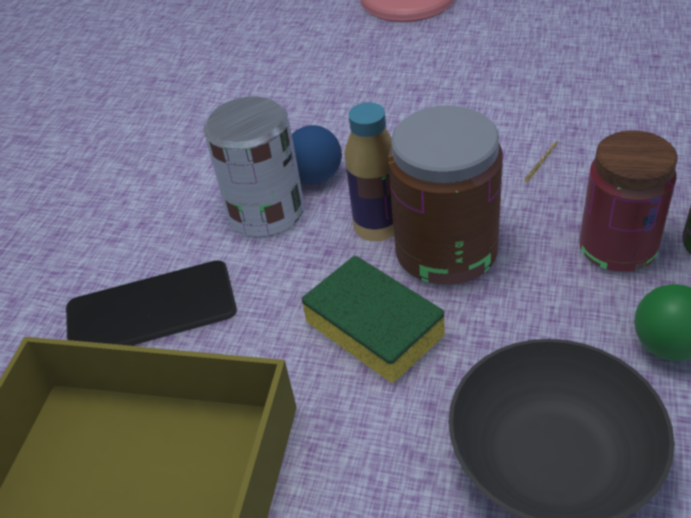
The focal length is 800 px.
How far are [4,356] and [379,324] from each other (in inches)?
12.56

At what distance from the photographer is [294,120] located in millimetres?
867

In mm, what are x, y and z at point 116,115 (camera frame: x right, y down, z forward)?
(-261, -164, 908)

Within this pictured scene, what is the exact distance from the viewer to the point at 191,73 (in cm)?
95.5

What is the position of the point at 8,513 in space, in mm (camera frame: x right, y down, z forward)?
(-238, 180, 563)

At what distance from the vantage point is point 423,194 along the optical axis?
604mm

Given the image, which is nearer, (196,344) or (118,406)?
(118,406)

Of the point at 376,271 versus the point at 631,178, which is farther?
the point at 376,271

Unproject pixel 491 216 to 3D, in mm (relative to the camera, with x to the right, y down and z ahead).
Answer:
(117, -34, 635)

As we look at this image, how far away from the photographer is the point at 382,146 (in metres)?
0.656

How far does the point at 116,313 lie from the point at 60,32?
0.546 m

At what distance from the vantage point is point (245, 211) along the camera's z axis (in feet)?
2.351

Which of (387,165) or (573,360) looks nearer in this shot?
(573,360)

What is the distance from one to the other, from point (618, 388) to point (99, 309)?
425 mm

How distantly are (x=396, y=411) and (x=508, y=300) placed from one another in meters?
0.141

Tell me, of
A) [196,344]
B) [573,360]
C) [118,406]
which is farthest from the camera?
[196,344]

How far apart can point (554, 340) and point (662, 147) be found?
0.576ft

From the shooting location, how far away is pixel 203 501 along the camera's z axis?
0.555 m

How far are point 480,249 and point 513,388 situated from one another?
0.406ft

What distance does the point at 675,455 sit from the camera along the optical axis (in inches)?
21.52

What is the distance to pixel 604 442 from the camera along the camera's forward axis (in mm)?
554

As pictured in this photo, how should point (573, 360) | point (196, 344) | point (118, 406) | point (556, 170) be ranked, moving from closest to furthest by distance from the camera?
1. point (573, 360)
2. point (118, 406)
3. point (196, 344)
4. point (556, 170)

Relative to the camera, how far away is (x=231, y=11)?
1.053 m
